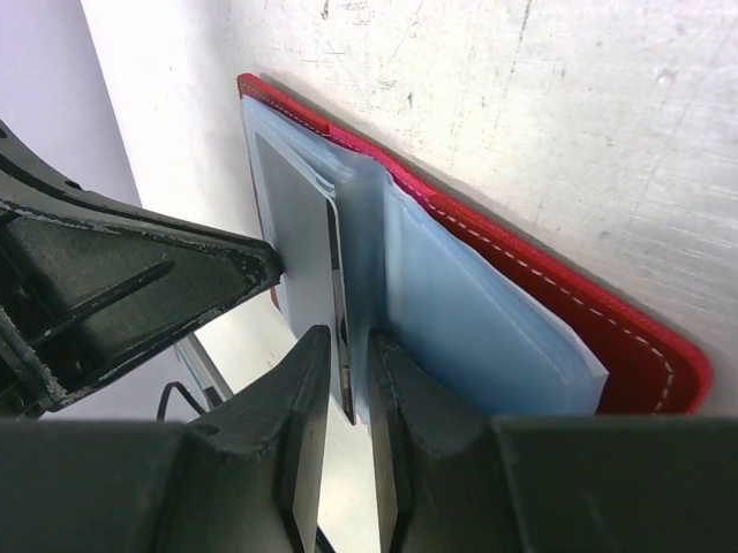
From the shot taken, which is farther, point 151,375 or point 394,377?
point 151,375

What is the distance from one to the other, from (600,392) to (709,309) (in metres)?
0.023

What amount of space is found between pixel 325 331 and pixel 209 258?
5.9 cm

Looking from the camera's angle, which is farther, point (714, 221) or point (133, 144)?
point (133, 144)

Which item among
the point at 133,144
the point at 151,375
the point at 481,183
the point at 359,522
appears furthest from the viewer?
the point at 151,375

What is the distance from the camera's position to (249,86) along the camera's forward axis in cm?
17.6

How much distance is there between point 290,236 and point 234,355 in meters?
0.247

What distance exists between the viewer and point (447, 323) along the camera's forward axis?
112 millimetres

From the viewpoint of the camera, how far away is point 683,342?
73mm

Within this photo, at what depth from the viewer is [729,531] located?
0.098 ft

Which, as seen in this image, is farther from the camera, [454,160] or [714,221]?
[454,160]

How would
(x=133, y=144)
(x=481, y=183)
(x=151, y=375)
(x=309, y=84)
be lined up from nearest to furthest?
(x=481, y=183)
(x=309, y=84)
(x=133, y=144)
(x=151, y=375)

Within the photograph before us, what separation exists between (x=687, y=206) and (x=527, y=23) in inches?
1.47

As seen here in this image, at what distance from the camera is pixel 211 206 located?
0.954 ft

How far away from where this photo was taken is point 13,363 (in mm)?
157

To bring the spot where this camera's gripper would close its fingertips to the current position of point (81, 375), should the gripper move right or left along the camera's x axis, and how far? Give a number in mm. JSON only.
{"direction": "left", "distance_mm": 92}

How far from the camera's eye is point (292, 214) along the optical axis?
151 millimetres

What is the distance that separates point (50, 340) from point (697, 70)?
18.3 centimetres

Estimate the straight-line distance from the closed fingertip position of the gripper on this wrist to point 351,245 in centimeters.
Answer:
3.5

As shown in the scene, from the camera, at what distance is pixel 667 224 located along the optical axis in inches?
2.77

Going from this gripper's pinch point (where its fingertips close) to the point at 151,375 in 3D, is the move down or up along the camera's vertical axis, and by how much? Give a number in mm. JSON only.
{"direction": "down", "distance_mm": 122}

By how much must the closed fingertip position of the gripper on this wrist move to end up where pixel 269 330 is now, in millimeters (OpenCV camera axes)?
(-49, 12, 126)

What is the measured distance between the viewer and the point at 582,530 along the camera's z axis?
0.097 ft

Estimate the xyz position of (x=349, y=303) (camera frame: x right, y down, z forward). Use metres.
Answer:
(-0.005, 0.007, 0.135)

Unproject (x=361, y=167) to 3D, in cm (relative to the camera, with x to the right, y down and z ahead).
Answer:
(-0.2, -2.6, 12.1)

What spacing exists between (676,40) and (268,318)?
0.769 feet

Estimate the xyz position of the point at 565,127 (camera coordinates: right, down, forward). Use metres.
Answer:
(0.031, -0.023, 0.079)
